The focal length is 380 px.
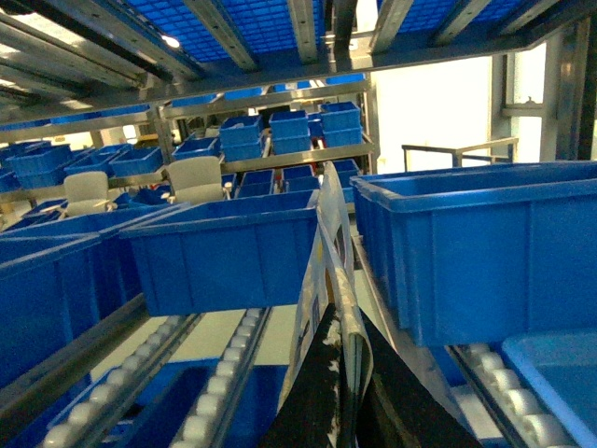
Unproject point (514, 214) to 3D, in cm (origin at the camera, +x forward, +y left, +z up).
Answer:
(38.2, -21.1, 1.8)

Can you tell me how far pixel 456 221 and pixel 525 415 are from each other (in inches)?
7.34

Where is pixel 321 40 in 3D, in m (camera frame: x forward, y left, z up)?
(0.852, -0.033, 0.434)

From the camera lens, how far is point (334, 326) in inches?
3.24

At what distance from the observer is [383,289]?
546 millimetres

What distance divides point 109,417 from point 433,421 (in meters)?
0.500

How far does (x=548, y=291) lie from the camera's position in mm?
402

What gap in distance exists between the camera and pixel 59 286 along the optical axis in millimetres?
566

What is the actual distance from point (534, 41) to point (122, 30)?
2.854 feet

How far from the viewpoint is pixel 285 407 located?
0.065m

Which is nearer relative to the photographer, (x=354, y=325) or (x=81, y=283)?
(x=354, y=325)

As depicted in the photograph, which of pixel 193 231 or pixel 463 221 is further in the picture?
pixel 193 231

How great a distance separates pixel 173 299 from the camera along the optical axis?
0.678 m

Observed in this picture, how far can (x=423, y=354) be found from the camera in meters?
0.408

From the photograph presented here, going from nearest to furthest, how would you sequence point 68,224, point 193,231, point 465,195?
1. point 465,195
2. point 193,231
3. point 68,224

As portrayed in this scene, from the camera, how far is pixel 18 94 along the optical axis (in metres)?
0.955

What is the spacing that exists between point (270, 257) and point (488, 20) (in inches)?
28.63

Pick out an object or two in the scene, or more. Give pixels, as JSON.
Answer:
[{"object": "gift bag", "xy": [328, 281]}]
